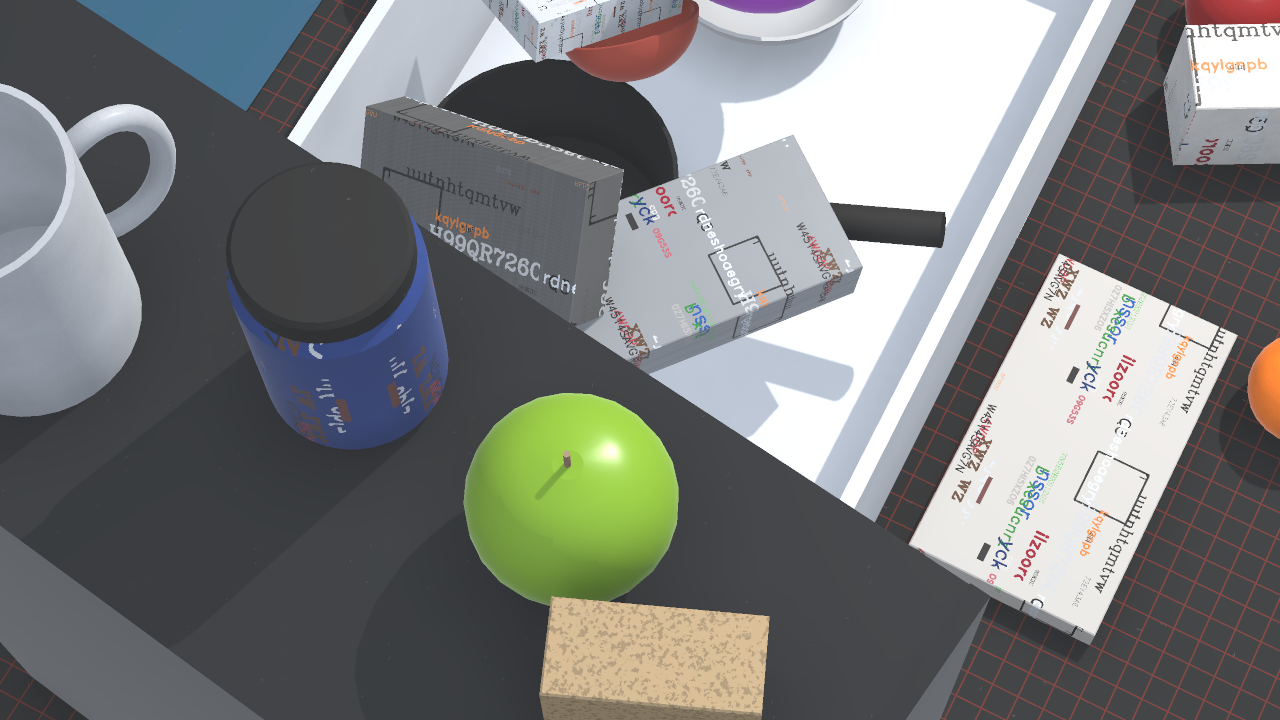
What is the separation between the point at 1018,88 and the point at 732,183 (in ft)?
0.917

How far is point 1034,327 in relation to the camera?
4.882ft

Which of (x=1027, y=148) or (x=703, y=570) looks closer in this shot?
(x=703, y=570)

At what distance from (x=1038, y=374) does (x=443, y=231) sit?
39.4cm

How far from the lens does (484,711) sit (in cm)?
85.3

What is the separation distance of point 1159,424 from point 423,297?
75.6 cm

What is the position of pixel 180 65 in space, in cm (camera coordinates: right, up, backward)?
(-49.8, 31.9, -251.0)

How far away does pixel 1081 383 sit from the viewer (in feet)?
4.829

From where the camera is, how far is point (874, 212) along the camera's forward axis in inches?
55.52

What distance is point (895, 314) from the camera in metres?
1.512

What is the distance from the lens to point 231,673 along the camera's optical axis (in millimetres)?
860

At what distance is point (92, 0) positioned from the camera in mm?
2545

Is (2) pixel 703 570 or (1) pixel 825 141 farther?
(1) pixel 825 141

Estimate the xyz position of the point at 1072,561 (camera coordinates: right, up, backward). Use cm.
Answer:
(26.6, -12.4, -142.4)

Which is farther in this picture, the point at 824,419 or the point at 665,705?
the point at 824,419

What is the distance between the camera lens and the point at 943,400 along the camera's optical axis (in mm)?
1491

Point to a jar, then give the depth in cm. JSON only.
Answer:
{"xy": [337, 304], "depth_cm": 79.7}

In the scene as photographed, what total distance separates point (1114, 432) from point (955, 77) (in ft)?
0.926
